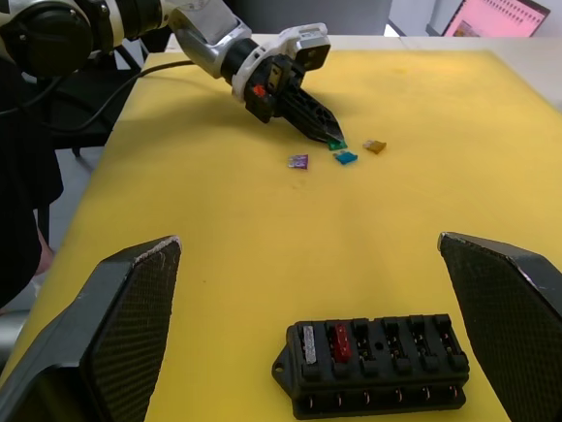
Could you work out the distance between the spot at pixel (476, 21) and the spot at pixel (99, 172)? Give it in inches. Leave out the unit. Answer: 48.2
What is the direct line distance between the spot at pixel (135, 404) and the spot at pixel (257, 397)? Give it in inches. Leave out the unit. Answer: 6.6
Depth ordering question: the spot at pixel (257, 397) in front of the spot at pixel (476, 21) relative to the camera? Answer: Yes
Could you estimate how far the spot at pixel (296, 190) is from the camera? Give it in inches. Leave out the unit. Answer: 13.8
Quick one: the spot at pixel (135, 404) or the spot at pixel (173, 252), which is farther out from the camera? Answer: spot at pixel (173, 252)
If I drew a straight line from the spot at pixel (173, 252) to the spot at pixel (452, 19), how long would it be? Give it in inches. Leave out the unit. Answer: 56.6
